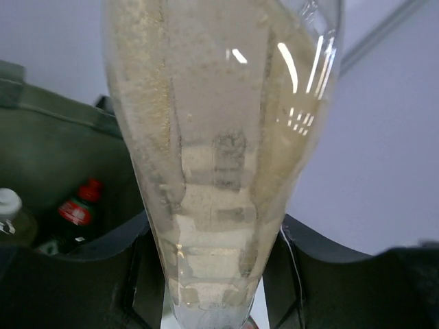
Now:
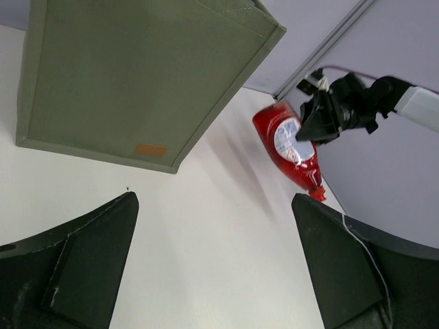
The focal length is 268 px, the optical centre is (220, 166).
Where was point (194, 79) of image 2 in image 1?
out of view
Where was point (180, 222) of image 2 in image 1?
out of view
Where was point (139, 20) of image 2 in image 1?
out of view
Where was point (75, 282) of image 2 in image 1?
on the gripper
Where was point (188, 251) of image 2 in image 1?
out of view
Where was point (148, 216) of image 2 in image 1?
out of view
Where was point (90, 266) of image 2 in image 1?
on the gripper
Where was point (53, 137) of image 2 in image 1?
out of view
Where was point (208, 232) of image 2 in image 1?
out of view
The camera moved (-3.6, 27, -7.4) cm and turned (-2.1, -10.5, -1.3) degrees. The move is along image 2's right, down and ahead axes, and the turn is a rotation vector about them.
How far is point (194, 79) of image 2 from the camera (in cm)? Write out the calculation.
In image 1: out of view, so can't triangulate
Depth by eye ≈ 35.5 cm
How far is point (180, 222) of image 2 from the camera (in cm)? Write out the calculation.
In image 1: out of view, so can't triangulate
Depth by eye ≈ 44.5 cm
